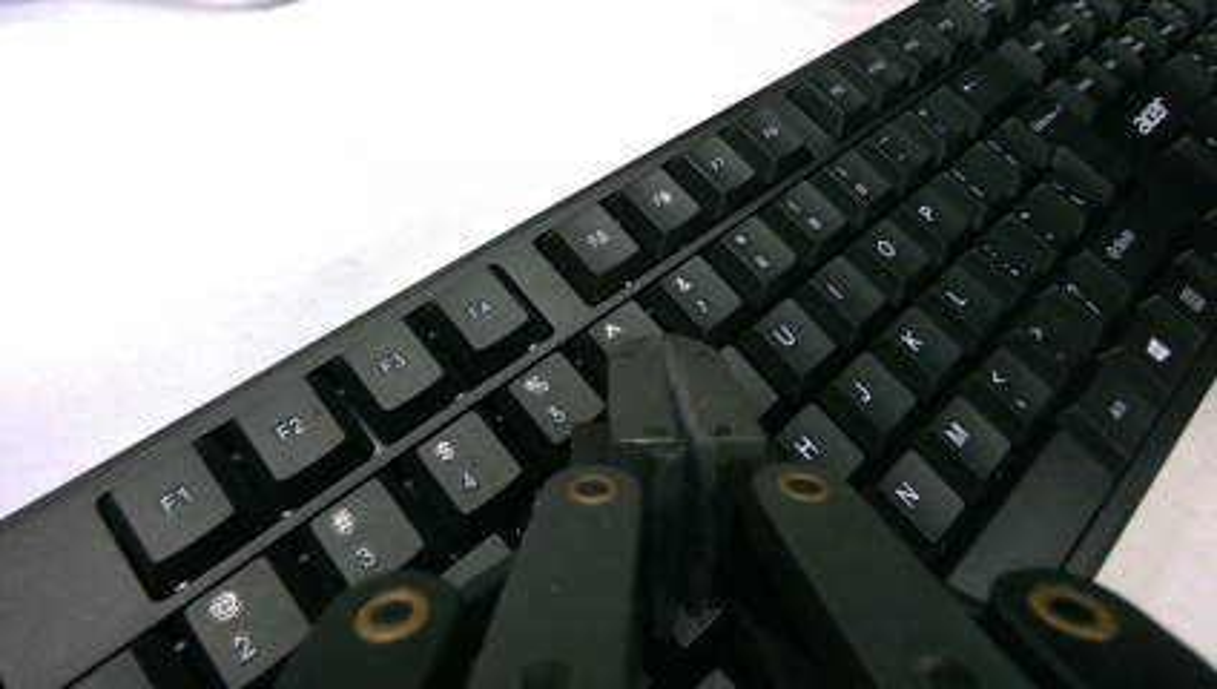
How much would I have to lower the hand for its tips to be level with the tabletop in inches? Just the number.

1.0

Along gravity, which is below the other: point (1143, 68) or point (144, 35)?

point (144, 35)

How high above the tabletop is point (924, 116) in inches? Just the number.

0.9

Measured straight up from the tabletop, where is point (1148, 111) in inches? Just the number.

0.7

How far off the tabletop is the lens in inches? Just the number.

4.9

